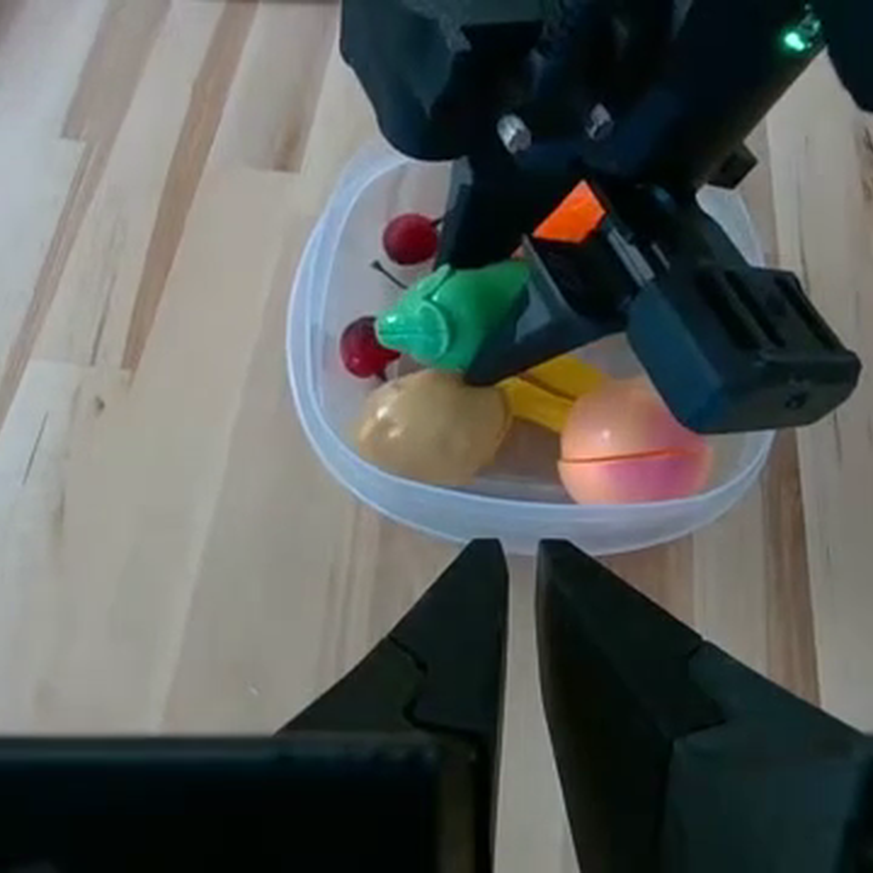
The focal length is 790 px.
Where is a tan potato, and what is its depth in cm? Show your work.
Location: (425, 425)
Endpoints: (365, 404), (499, 449)
Apparent size = √((499 - 365)² + (449 - 404)²) = 141 px
Real size ≈ 4.9 cm
Distance from the camera = focal length × real size / apparent size = 790 × 4.9 / 141 = 27.5 cm
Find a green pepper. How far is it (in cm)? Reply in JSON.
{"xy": [454, 316], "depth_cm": 25.2}
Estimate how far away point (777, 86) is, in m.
0.182
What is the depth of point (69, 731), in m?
0.256
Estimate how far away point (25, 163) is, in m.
0.358
